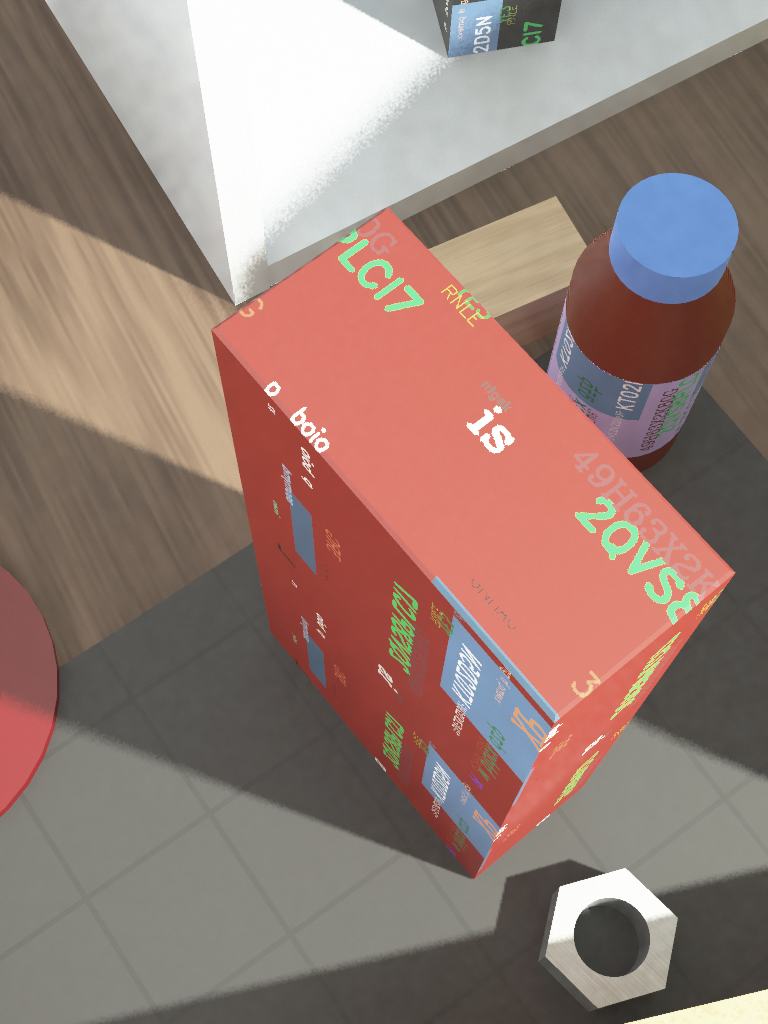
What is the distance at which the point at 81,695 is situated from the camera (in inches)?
17.02

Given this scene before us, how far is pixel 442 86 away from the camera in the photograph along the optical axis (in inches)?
19.60

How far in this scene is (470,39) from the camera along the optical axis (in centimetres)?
49.5

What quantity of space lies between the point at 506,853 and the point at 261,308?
0.683 ft

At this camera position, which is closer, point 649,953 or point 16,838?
point 649,953

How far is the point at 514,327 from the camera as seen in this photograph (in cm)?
46.1

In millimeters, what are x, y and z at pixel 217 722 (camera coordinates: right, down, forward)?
(-48, 61, 430)

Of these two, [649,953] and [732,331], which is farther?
[732,331]

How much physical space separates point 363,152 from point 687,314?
0.503ft

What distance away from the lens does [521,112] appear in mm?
494

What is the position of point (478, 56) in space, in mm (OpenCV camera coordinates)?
(32, -154, 503)

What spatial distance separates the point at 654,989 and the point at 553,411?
196mm

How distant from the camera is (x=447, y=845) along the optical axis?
415 millimetres

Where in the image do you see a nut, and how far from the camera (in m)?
[646,925], 0.396 m

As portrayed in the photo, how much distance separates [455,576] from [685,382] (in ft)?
0.579

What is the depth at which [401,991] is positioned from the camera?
0.403m

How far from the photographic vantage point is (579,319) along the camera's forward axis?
0.394 metres

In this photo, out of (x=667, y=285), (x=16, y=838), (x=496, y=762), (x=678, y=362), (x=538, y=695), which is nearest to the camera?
(x=538, y=695)

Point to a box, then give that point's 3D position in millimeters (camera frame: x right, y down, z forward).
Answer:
[449, 537], at (11, 4, 251)
